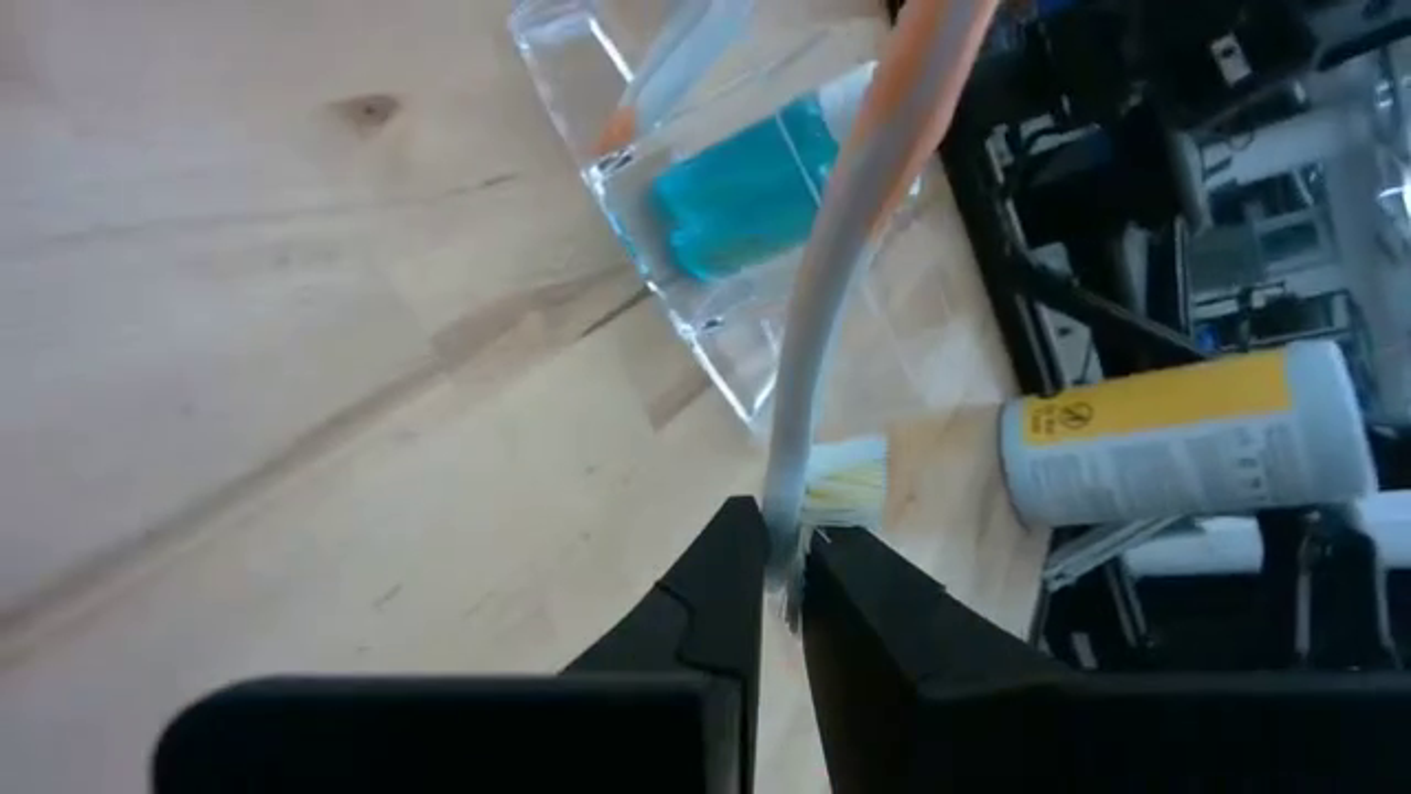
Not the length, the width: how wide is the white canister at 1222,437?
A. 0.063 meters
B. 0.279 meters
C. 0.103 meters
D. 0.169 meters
C

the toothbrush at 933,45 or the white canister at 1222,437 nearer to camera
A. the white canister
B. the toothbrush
B

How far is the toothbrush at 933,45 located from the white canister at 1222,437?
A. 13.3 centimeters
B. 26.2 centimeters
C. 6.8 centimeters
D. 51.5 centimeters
D

